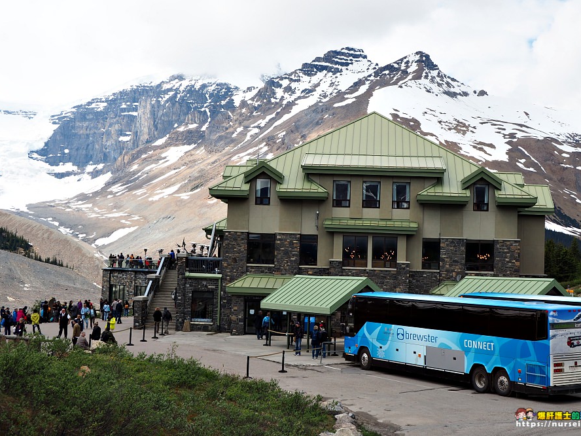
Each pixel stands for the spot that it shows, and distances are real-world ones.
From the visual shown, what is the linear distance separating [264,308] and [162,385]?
17.4 meters

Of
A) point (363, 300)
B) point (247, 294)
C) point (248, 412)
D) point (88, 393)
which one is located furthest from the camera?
point (247, 294)

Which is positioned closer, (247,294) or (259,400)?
(259,400)

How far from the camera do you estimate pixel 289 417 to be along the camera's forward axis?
56.7 feet

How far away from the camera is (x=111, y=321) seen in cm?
3983

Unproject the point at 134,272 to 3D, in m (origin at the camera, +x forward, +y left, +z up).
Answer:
(56.34, 12.74, -4.41)

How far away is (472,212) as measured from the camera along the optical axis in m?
45.1

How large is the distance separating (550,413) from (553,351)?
7.86ft

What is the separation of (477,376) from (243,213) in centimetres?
2438

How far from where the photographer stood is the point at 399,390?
81.7ft

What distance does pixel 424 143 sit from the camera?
159 ft

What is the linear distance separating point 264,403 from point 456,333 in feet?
30.9

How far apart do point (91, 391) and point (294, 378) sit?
1329 cm

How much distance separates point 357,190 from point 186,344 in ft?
51.9

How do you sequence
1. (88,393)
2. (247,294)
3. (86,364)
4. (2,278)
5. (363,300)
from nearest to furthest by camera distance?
(88,393), (86,364), (363,300), (247,294), (2,278)

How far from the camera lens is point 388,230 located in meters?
44.4

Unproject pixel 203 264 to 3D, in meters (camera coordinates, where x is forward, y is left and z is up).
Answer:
(46.75, 5.87, -3.13)

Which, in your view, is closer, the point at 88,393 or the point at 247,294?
the point at 88,393

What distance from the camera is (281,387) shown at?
24.1 metres

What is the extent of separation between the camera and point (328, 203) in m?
45.9

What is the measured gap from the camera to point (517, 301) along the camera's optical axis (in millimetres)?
27301

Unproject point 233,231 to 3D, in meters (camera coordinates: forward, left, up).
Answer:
(45.86, 3.81, -0.89)

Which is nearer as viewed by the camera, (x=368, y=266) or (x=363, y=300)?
(x=363, y=300)
